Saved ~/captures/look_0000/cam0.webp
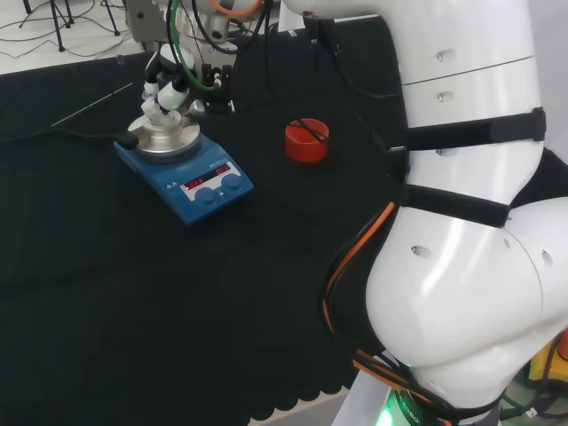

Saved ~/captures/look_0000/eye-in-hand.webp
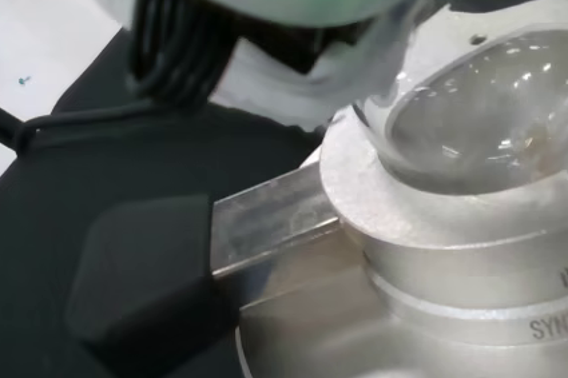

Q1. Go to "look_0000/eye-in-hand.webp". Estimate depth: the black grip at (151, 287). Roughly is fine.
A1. Around 0.17 m.

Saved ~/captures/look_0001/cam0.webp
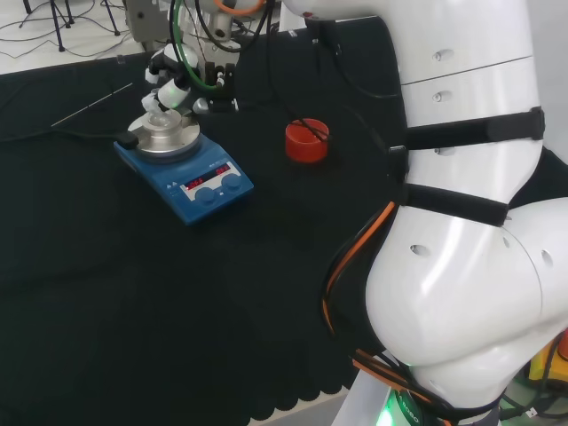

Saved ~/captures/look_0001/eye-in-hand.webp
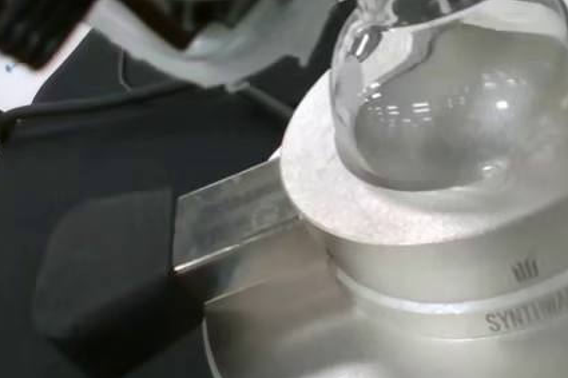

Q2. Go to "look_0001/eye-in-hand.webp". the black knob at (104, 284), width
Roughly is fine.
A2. Around 0.03 m.

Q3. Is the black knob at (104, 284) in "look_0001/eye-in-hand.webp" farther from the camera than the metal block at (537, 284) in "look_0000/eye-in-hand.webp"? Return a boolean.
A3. True

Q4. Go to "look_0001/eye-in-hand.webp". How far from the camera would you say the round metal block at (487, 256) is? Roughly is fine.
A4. Around 0.14 m.

